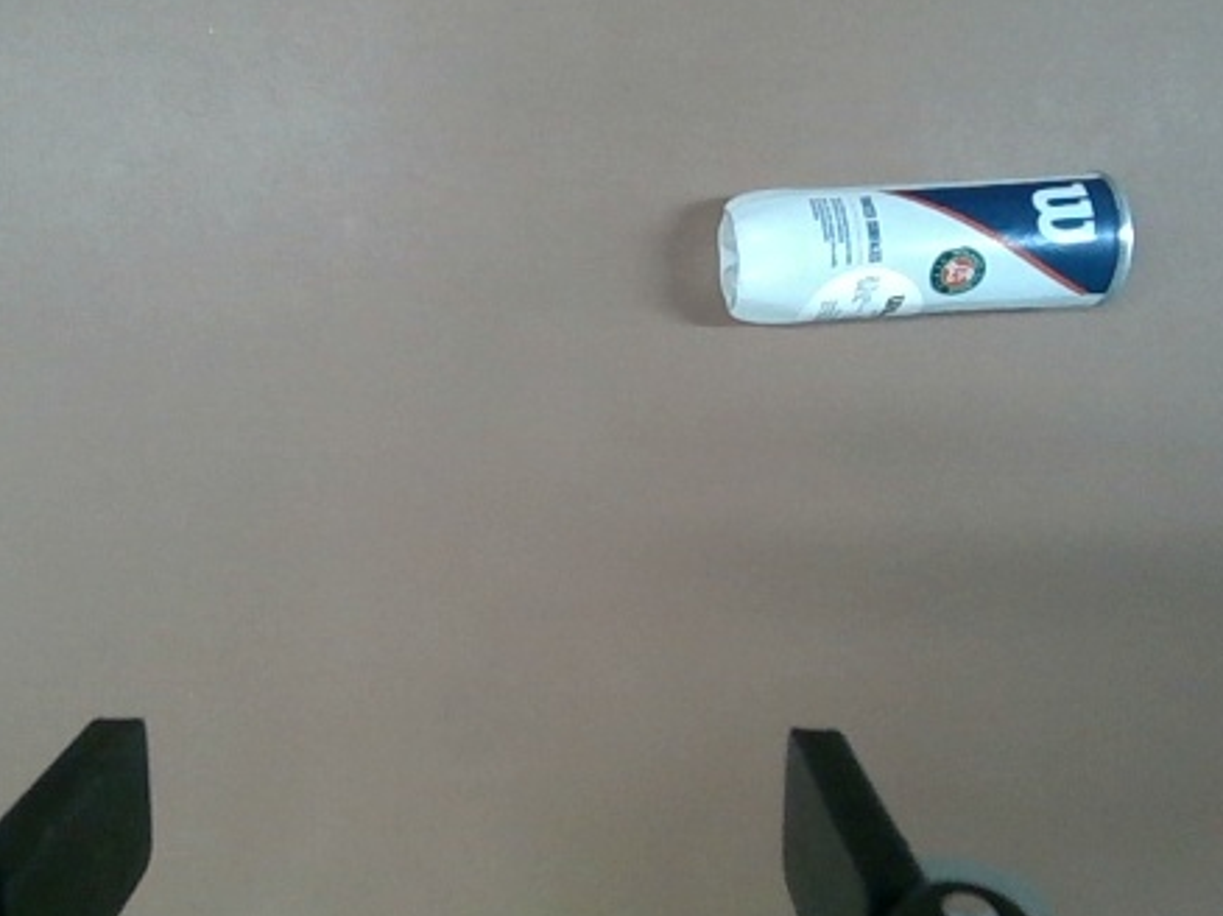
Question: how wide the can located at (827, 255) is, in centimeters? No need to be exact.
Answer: I'd say 7 centimeters.

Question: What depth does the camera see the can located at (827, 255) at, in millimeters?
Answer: The depth is 577 millimeters.

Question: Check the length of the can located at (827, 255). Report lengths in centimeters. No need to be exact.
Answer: It's 22 centimeters long.

